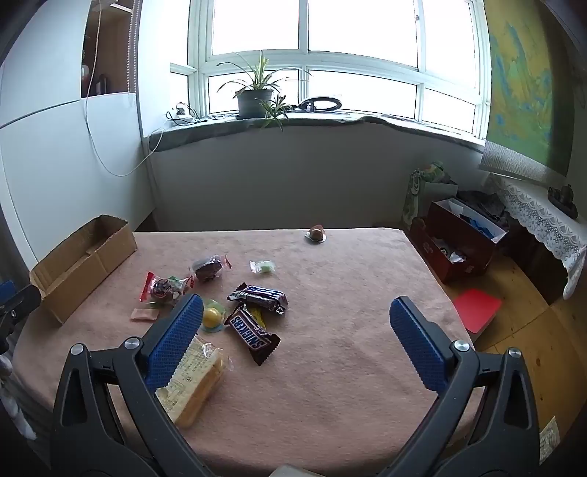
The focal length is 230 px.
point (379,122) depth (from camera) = 28.2 inches
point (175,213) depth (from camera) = 33.0 inches
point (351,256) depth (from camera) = 13.8 inches
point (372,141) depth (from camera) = 29.5 inches
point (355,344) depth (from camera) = 8.6 inches
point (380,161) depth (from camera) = 31.2 inches
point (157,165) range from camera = 28.6 inches
